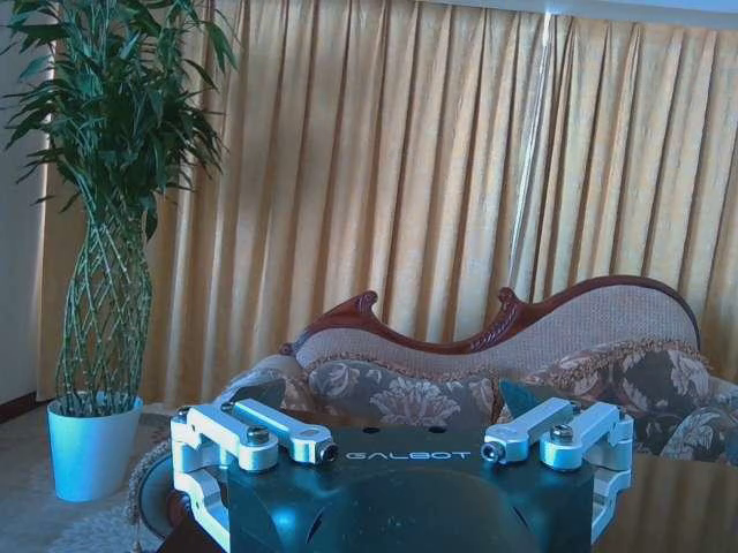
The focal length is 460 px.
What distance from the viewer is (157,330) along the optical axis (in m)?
2.451

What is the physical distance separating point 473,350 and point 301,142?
138.8 centimetres

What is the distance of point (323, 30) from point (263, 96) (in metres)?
0.458

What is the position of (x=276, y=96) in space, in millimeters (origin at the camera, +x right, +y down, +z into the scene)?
(-495, -977, 2373)

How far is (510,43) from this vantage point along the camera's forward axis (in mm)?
2306

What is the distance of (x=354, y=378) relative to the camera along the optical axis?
63.38 inches

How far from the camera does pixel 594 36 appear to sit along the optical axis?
2.320 m

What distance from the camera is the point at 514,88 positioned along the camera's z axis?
231.8 cm

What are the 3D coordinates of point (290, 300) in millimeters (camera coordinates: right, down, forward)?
(-439, 96, 2475)

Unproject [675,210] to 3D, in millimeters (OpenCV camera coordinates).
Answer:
(1595, -379, 2362)

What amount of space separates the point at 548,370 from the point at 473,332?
2.453 feet

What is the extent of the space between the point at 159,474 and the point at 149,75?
1.475m

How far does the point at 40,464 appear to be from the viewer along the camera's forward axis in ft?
6.358

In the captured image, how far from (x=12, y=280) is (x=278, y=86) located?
1.679 metres

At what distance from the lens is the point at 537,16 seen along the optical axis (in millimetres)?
2293

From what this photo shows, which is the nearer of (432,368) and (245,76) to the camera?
(432,368)

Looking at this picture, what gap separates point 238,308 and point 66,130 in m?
1.157

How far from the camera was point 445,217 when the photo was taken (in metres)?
2.380

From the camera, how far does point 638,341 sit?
160.7cm

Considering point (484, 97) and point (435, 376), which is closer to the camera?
point (435, 376)

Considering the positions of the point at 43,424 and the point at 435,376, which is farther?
the point at 43,424
